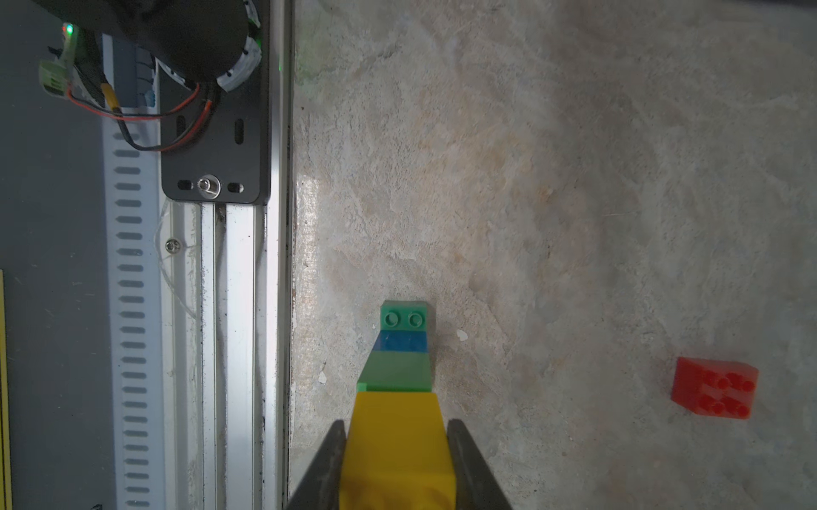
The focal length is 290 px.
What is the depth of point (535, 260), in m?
0.21
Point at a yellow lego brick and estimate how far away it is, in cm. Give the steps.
Location: (398, 468)
Edges: (345, 450), (448, 450)
Size in pixels = 448 - 345 = 103 px
Actual size ≈ 2.9 cm
Distance = focal length · actual size / size in pixels = 290 · 2.9 / 103 = 8.2 cm
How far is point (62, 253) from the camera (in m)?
0.21
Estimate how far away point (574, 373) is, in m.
0.21
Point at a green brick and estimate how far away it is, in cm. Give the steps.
Location: (404, 315)
Edges: (380, 315), (427, 316)
Size in pixels = √((427 - 380)² + (316 - 315)²) = 47 px
Actual size ≈ 3.2 cm
Distance = focal length · actual size / size in pixels = 290 · 3.2 / 47 = 19.7 cm
